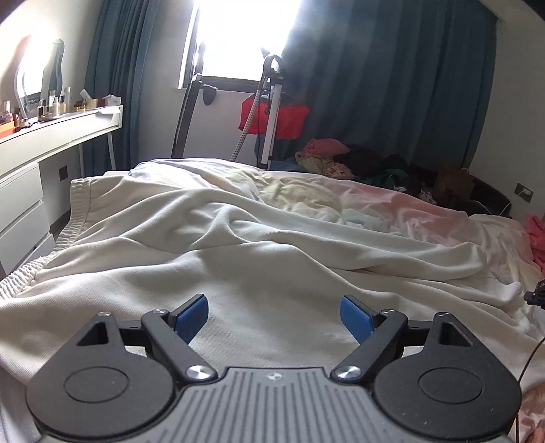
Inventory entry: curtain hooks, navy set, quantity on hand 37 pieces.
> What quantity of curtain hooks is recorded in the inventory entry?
The recorded quantity is 37 pieces.
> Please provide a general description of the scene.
The photo shows an indoor room with a broad, rumpled expanse of cream fabric filling the middle and a black handheld device in the foreground. A white unit holding small items stands on the left, and dark blue curtains hang beside a bright window. Red and dark items are visible toward the back.
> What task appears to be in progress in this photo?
The task appears to be spreading out or arranging a large piece of pale fabric.
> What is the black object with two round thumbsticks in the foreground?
A game controller.
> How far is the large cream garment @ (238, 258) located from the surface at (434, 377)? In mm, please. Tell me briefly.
Between the large cream garment @ (238, 258) and the surface at (434, 377), the distance is 299 mm.
